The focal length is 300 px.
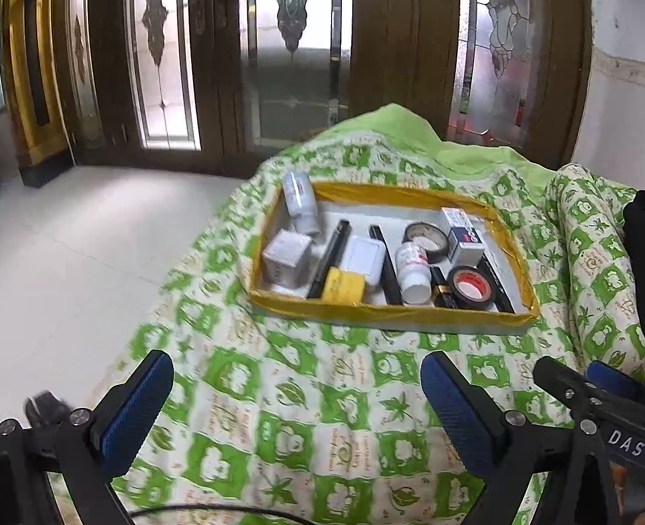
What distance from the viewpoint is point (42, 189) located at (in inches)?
61.33

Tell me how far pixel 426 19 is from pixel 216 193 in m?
1.25

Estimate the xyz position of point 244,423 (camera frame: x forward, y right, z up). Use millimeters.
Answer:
(191, -54, -117)

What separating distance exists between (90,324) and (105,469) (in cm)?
101.0

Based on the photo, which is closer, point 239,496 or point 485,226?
point 239,496

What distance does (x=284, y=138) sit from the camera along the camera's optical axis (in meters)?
1.34

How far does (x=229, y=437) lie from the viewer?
0.18 meters

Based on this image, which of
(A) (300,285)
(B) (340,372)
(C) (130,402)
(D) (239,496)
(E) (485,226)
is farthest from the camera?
(E) (485,226)

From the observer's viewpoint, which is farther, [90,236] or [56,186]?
[56,186]

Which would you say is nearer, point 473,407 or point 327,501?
point 473,407

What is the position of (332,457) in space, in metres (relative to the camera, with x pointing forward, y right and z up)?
(0.181, 0.010, -0.137)

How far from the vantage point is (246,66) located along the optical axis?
1142 millimetres

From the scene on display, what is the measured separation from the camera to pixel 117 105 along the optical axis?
1434 millimetres

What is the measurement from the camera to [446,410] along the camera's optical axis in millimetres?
85

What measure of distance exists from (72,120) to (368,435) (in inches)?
109.56

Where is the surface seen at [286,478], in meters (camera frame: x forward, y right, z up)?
(0.166, -0.022, -0.146)

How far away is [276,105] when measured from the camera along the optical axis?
1.24 m

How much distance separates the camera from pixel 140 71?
1254 mm

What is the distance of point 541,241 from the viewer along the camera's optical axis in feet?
1.17

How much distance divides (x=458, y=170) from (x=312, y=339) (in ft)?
1.48

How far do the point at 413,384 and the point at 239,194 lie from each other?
360 mm

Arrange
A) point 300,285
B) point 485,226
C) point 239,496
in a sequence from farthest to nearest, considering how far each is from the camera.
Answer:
point 485,226 > point 300,285 > point 239,496

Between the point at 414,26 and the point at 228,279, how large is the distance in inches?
45.42
